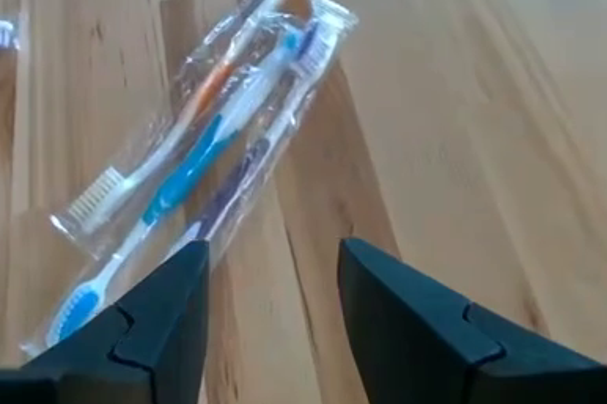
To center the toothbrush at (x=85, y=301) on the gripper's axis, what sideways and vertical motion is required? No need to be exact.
left: 75mm and down: 75mm
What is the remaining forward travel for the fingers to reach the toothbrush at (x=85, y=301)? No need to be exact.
about 89mm
